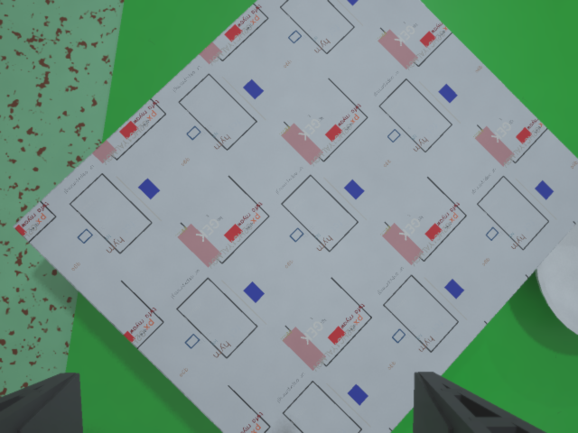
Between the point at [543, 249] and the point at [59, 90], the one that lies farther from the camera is the point at [59, 90].
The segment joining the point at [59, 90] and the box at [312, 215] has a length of 7.3 inches.
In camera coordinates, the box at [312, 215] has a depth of 8.5 inches.
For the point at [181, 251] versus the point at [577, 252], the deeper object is the point at [577, 252].
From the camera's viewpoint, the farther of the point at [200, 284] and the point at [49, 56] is the point at [49, 56].
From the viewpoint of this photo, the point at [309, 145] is 8.6 inches away.
